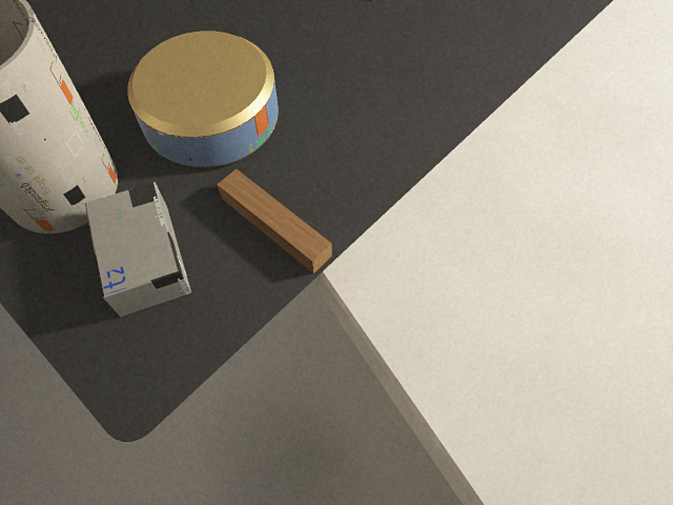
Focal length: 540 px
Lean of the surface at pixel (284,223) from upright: 90°
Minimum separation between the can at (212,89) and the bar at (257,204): 1.3 centimeters
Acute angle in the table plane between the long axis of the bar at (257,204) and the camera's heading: 48°
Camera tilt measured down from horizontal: 61°
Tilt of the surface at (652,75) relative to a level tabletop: 0°
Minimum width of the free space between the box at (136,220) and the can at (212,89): 2.8 centimeters
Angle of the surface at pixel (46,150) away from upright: 1°
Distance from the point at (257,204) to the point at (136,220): 6.3 centimeters
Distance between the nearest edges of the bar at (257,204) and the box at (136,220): 3.1 centimeters
